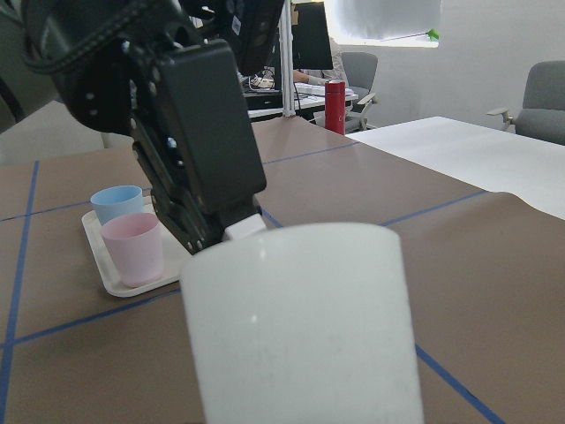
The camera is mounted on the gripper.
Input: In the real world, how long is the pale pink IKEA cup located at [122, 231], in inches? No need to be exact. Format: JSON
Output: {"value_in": 4}
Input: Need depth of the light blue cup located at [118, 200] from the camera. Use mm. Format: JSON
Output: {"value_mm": 677}
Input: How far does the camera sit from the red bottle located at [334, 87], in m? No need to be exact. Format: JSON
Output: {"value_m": 1.28}
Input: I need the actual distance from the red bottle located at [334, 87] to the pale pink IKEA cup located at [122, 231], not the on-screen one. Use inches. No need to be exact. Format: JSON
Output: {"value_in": 36}
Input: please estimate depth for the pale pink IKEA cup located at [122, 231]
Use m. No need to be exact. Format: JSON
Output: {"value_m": 0.58}
